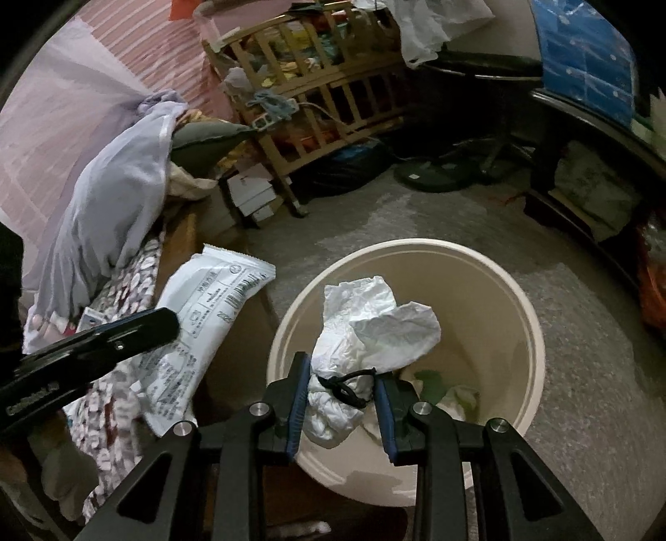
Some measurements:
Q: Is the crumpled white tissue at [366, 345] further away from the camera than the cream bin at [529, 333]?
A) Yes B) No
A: B
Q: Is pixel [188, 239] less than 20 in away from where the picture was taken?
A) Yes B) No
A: A
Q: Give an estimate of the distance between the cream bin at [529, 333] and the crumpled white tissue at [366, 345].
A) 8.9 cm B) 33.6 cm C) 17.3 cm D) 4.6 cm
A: C
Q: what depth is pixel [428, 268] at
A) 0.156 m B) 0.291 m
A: B
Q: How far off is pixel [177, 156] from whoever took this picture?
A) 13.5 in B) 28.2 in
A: A
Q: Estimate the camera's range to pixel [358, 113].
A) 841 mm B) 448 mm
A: A
